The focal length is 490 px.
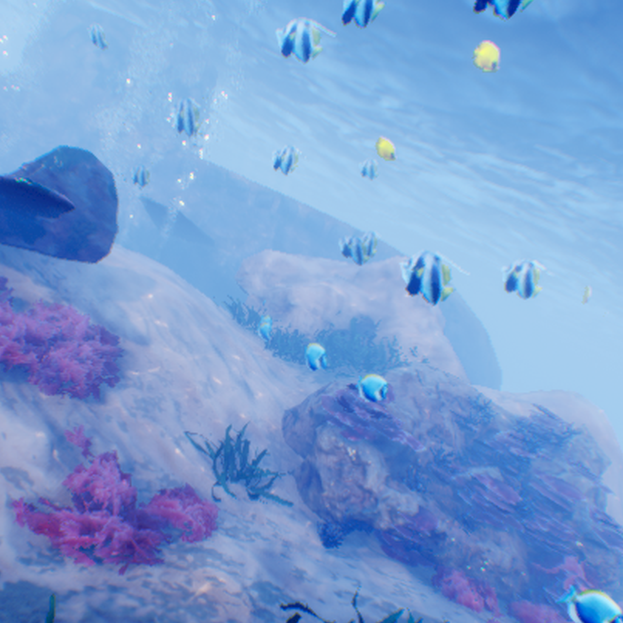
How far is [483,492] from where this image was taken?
996cm

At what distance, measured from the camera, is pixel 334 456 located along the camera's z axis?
9.82 meters

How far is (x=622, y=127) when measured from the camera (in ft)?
62.4

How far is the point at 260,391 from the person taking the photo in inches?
490

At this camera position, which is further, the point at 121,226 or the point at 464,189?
the point at 464,189

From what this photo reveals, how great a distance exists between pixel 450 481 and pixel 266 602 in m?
6.38

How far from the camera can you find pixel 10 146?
71.5 feet

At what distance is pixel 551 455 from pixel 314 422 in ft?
20.8

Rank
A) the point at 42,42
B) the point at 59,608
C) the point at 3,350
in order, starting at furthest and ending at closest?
the point at 42,42, the point at 3,350, the point at 59,608

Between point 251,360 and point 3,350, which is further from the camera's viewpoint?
point 251,360

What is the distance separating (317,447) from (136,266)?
6.74 m

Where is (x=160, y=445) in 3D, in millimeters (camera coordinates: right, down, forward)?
(-2783, 2472, 8541)

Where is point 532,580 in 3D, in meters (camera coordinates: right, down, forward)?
(4.47, 5.55, 10.12)

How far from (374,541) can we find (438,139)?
77.4ft

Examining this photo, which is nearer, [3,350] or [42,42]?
[3,350]

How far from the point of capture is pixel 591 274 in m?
42.7

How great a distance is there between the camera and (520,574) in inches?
390

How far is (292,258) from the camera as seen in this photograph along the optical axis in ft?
64.1

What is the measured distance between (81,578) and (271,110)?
3736 cm

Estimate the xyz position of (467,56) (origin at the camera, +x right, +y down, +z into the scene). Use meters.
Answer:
(5.15, -8.53, 18.90)

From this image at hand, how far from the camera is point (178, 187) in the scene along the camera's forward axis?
24.2 metres

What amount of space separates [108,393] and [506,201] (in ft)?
101

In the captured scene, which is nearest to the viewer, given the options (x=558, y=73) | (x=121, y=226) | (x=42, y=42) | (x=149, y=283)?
(x=149, y=283)
